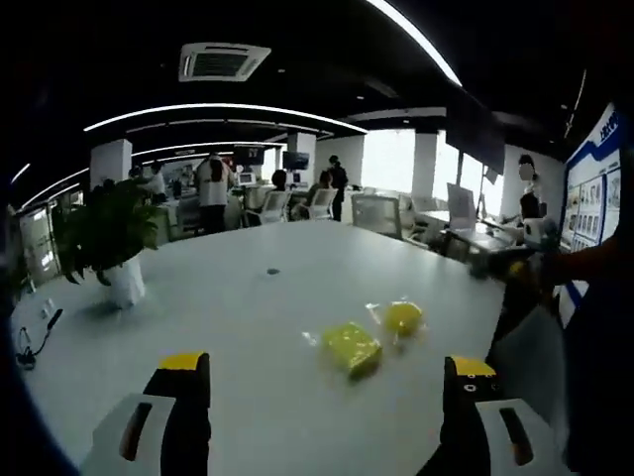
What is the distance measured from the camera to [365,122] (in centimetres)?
464.6

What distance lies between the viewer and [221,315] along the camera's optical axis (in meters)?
0.410

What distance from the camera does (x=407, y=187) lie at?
4573 millimetres

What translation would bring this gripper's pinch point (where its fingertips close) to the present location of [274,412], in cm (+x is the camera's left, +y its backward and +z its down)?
(7.1, -10.4, 16.0)

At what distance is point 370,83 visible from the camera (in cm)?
252.6

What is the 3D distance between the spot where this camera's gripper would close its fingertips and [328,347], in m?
0.213

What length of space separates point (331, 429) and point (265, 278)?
0.456 metres

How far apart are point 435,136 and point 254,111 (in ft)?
13.883

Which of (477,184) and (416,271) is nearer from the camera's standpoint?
(416,271)

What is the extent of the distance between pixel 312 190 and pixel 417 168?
288.3cm

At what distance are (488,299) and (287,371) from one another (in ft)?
2.061

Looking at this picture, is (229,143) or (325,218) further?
(229,143)

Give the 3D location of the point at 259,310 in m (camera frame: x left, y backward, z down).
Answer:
(0.155, -0.444, 0.114)

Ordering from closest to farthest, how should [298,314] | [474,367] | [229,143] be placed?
[474,367] → [298,314] → [229,143]

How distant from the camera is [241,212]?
2936 mm

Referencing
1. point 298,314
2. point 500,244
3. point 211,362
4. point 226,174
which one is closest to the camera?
point 211,362

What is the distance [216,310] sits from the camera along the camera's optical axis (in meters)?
0.423

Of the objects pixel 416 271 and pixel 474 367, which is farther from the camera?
pixel 416 271

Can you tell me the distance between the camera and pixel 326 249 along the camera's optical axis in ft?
2.784

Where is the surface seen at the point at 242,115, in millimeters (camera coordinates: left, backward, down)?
(2064, -3840, -3478)

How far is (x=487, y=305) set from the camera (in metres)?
0.491

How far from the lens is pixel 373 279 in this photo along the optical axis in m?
0.628

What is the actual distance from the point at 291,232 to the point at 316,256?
33.3 cm

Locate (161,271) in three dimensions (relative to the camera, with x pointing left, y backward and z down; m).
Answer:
(0.576, -0.559, 0.038)

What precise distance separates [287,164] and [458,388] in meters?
3.757

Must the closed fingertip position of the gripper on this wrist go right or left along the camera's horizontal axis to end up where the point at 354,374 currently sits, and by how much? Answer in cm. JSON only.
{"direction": "right", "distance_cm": 4.5}

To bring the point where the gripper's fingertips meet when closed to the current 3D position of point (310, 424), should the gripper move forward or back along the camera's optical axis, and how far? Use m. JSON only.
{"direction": "forward", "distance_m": 0.092}
